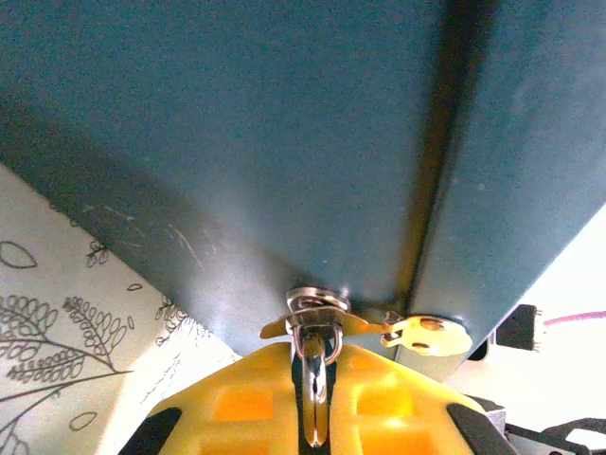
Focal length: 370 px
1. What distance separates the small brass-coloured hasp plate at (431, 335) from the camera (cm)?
Close to 8 centimeters.
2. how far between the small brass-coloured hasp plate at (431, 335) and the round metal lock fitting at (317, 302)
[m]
About 0.03 meters, straight-line.
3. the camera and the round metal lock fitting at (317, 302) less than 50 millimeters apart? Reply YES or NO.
NO
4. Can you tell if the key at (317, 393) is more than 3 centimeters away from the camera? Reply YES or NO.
YES
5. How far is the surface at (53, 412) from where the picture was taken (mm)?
Depth: 65 millimeters.
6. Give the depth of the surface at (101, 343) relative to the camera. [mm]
The depth is 75 millimeters.
